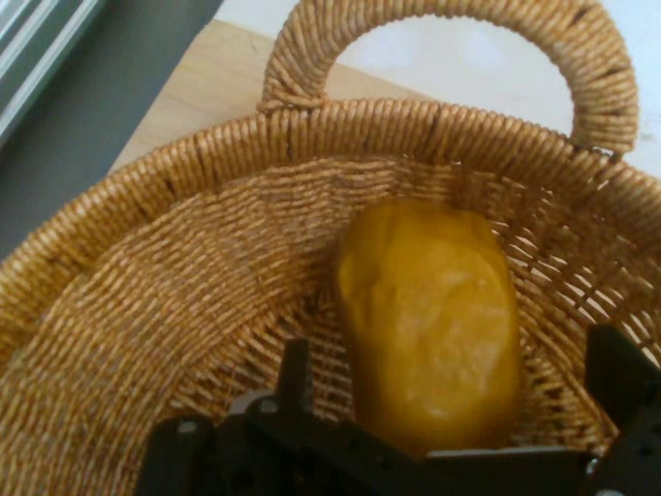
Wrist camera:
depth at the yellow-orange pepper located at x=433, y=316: 0.189 meters
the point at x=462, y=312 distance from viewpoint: 0.189 meters
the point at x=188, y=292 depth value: 0.230 meters
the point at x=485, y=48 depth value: 0.281 meters
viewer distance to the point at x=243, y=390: 0.236 meters
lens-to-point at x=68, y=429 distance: 0.215 meters
